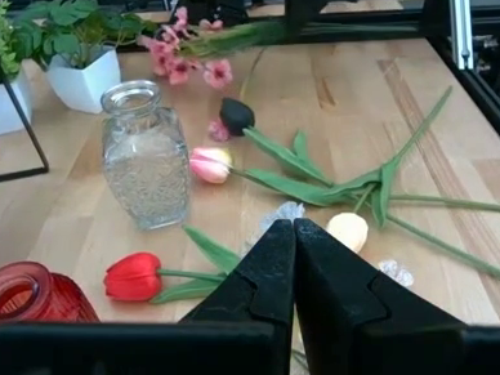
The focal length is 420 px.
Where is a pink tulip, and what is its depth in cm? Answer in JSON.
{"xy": [210, 161], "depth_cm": 41.0}
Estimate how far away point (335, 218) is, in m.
0.35
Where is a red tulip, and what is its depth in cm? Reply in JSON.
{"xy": [130, 280], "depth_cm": 31.6}
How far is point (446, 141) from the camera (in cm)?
45.6
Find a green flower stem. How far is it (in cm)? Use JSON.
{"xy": [491, 271], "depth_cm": 32.8}
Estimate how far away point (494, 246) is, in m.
0.35
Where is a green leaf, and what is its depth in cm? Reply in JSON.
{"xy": [226, 255], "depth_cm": 32.8}
